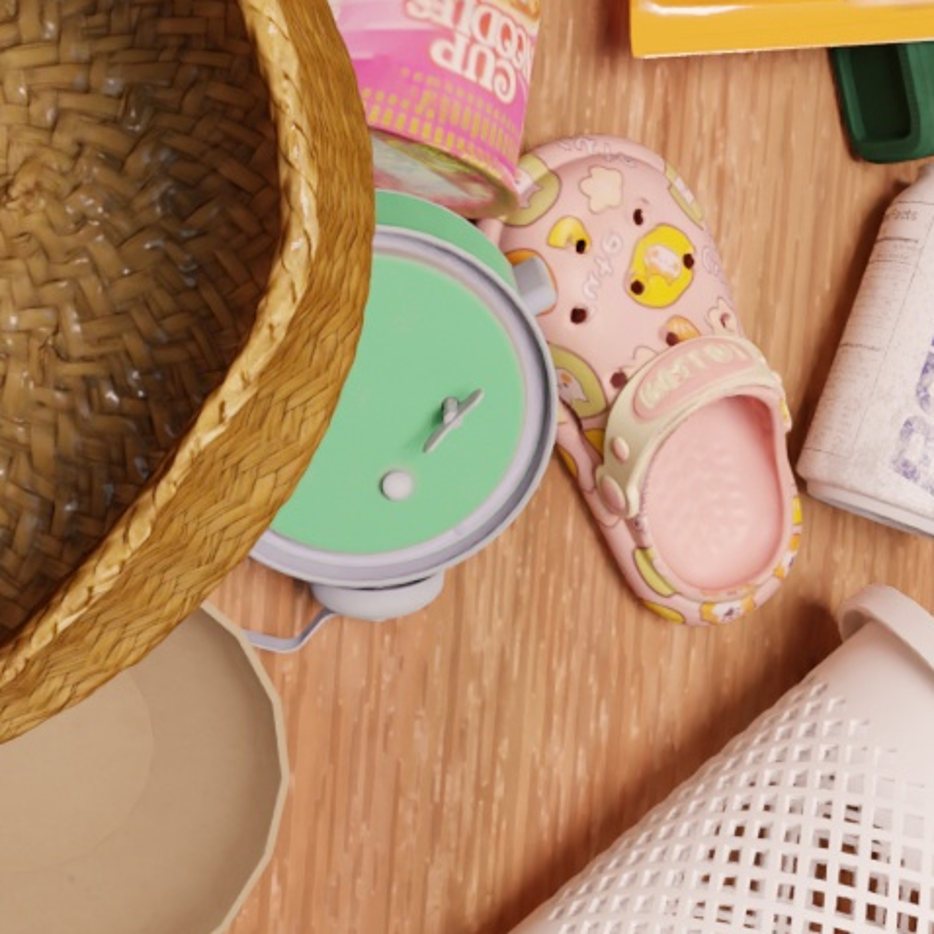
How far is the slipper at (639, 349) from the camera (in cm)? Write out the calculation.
Edges: (543, 144), (757, 606)
Real span parallel to the image plane ≈ 18.5 cm
Span in pixels = √((757 − 543)² + (606 − 144)²) = 509 px
Focal length ≈ 1790 px
Distance from the camera = focal length × real span ÷ span in pixels = 1790 × 18.5 ÷ 509 = 65.1 cm
